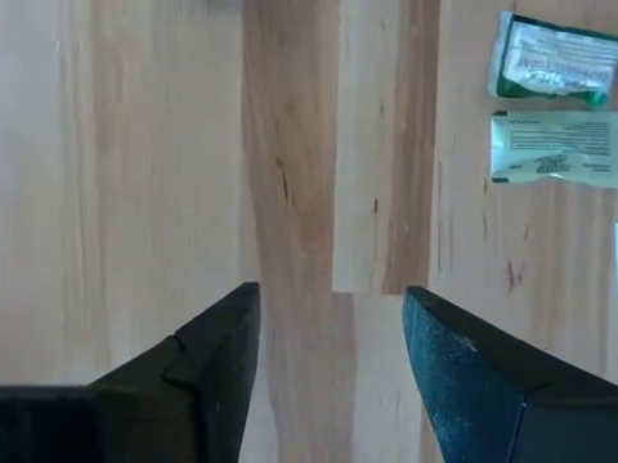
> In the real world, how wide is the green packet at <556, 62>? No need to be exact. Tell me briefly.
I'd put it at 0.03 m.
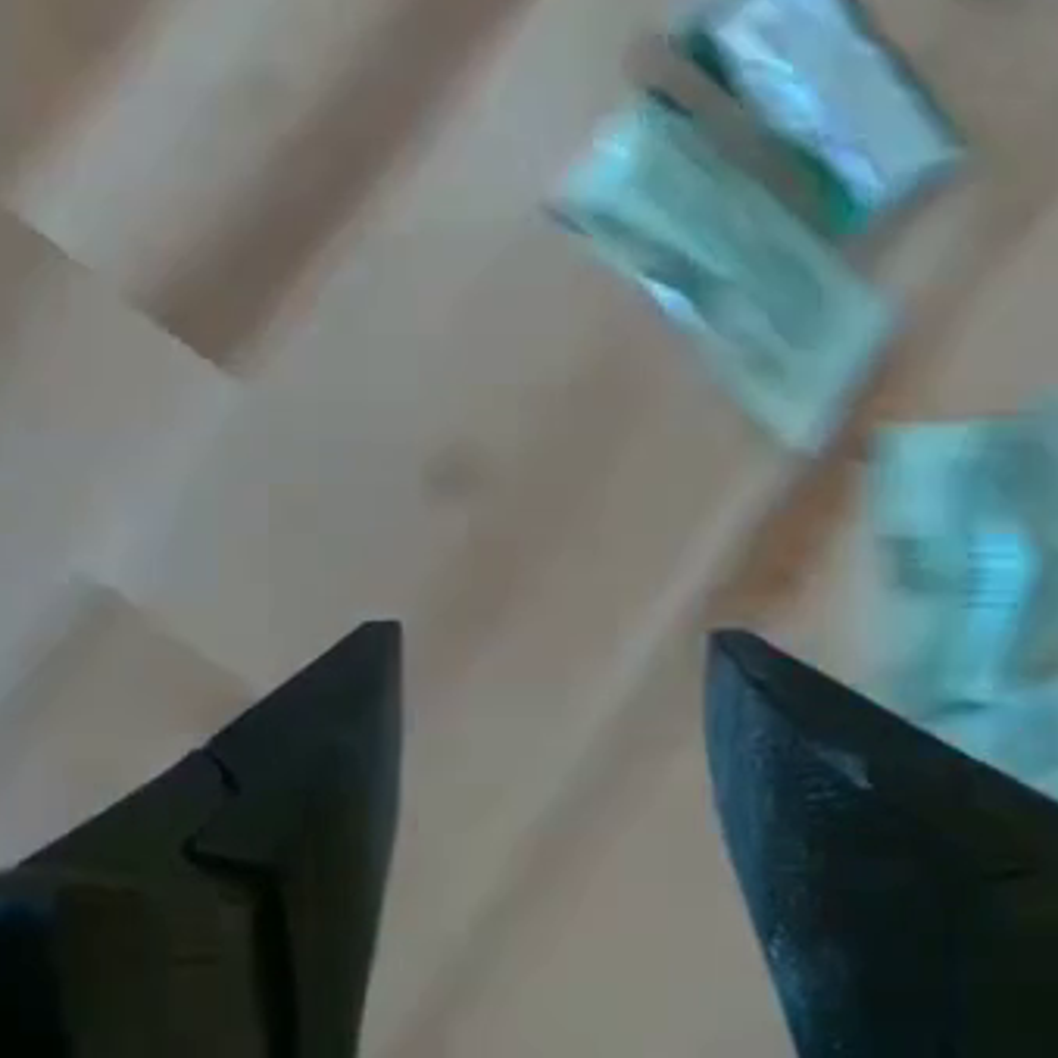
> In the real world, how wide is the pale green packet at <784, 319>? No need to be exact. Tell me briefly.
I'd put it at 0.03 m.
